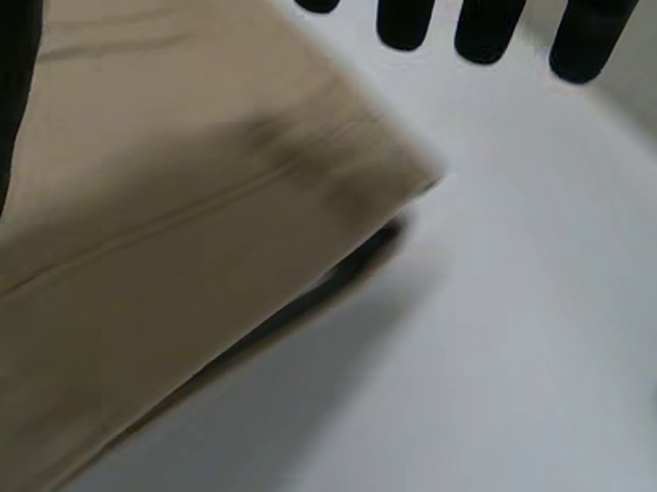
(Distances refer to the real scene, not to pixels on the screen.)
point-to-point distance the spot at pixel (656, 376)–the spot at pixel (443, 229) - 133 millimetres
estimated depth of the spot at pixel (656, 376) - 319 millimetres
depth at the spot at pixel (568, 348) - 295 millimetres
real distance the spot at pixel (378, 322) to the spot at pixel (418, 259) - 50 millimetres
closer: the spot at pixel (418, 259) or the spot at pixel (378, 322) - The spot at pixel (378, 322)
